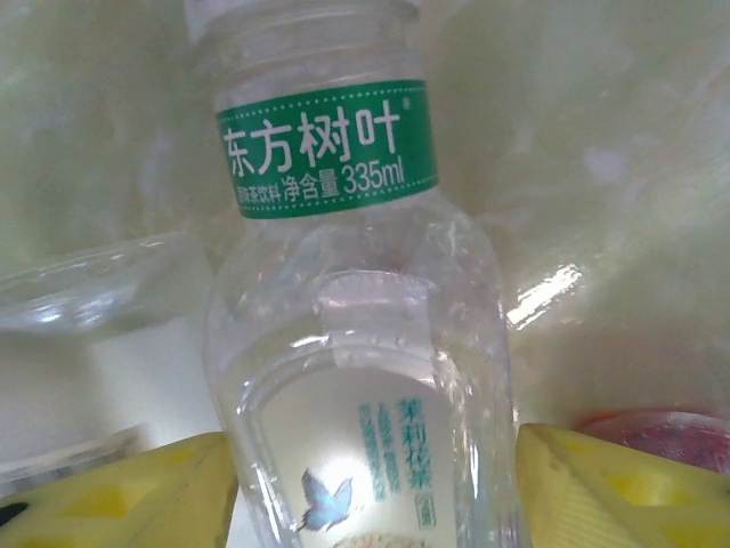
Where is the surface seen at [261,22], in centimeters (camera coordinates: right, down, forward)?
(-2.6, -6.2, 10.8)

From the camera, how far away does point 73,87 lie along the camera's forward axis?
4.57 inches

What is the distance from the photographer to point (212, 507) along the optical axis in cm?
8.0

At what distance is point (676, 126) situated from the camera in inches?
4.27

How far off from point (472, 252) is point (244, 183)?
0.06 metres

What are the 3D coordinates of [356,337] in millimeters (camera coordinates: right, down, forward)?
(-2, 12, 86)

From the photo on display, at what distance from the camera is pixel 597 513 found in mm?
61

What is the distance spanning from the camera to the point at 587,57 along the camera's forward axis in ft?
0.34

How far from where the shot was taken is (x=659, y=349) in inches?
5.08

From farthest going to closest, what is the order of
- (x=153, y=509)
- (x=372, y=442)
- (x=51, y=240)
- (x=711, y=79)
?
(x=51, y=240), (x=711, y=79), (x=372, y=442), (x=153, y=509)

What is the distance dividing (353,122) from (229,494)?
0.256 feet

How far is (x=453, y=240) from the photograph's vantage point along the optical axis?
0.12m

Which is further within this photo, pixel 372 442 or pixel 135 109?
pixel 135 109

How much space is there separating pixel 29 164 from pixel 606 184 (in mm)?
158

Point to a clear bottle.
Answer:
(341, 343)

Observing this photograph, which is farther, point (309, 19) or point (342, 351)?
point (309, 19)

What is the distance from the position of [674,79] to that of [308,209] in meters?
0.09

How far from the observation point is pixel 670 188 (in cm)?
11.4
